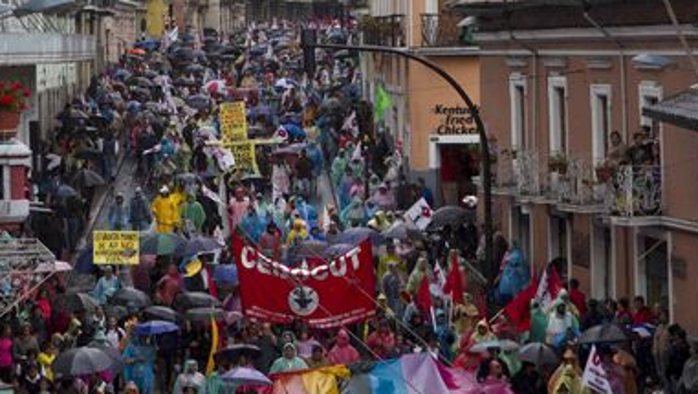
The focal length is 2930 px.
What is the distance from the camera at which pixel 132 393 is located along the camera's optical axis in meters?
27.7

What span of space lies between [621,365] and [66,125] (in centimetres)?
3636

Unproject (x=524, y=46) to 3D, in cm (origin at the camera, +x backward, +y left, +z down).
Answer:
(-4349, -261, -223)

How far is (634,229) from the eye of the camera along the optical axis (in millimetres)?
37327

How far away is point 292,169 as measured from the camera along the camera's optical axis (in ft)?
185

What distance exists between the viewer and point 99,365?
94.9ft

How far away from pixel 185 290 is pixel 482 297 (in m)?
4.88

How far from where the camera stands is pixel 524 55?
43.8 m

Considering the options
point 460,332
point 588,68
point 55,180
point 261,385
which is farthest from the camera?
point 55,180

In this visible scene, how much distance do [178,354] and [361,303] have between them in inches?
95.0

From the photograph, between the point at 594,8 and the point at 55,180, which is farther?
the point at 55,180

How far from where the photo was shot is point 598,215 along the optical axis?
38541 millimetres

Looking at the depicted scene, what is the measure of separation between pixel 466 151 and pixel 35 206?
57.1 ft

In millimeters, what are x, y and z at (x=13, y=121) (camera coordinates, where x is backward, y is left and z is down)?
(-30755, 3527, -790)

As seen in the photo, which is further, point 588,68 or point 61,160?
point 61,160

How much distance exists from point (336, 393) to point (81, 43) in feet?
84.6

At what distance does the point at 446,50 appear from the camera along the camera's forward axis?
182 ft

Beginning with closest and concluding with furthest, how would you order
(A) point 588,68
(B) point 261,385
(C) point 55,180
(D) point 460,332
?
(B) point 261,385 < (D) point 460,332 < (A) point 588,68 < (C) point 55,180

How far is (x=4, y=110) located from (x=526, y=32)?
14049mm

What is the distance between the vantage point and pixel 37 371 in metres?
29.1

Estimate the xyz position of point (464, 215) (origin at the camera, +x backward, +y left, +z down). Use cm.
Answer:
(-4393, -173, 27)

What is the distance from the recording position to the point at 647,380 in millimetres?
30409

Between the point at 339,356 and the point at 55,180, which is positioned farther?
the point at 55,180
